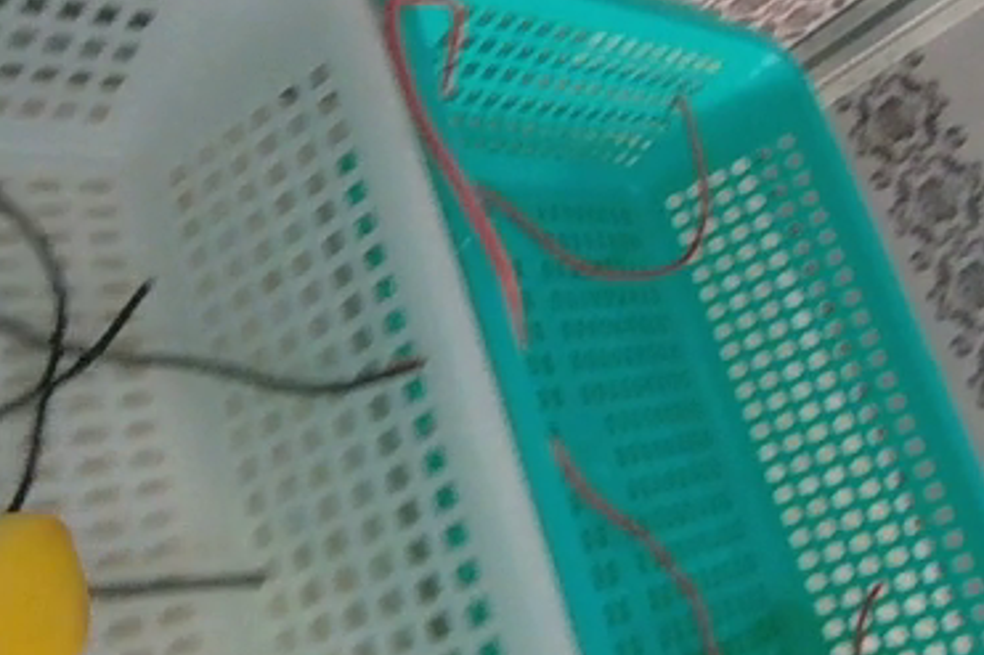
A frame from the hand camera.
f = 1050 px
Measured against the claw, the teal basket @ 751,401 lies right.
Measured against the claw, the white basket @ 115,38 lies left.
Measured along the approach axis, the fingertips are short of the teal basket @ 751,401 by 35 cm.
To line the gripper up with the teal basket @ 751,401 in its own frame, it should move 8 cm right and 24 cm down.
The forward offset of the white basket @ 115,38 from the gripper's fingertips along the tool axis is 25 cm.
